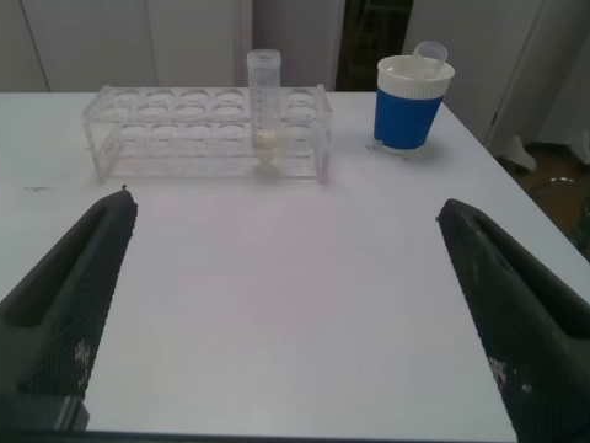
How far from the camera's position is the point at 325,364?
0.255m

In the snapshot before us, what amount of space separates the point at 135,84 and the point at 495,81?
50.93 inches

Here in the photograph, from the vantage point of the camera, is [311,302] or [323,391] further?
[311,302]

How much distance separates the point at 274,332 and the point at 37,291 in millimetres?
206

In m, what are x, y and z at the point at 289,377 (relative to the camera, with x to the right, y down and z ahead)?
(-0.004, 0.096, 0.247)

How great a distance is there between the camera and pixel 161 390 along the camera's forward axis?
233 mm

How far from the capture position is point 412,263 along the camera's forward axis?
33.2cm

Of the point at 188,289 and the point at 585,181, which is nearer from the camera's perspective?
the point at 188,289

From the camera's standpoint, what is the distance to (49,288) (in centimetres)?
8.1

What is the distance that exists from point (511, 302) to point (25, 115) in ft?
2.008

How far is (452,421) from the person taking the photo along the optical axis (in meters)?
0.234

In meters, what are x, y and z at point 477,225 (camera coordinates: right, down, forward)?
(0.048, 0.001, 0.111)

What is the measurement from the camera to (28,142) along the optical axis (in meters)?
0.455

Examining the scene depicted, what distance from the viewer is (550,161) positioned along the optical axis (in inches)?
73.51

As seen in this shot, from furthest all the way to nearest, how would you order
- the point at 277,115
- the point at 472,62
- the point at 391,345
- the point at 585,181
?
the point at 585,181, the point at 472,62, the point at 277,115, the point at 391,345

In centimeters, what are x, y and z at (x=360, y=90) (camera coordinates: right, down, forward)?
(40.0, -81.0, 253.0)

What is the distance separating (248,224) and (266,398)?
0.162 m

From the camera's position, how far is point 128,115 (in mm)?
383

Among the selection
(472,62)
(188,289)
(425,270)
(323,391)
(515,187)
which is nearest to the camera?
(323,391)

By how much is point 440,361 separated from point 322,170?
214mm

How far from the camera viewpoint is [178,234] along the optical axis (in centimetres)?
34.2

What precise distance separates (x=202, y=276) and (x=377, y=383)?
0.482 ft

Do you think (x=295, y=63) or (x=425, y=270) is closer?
(x=425, y=270)
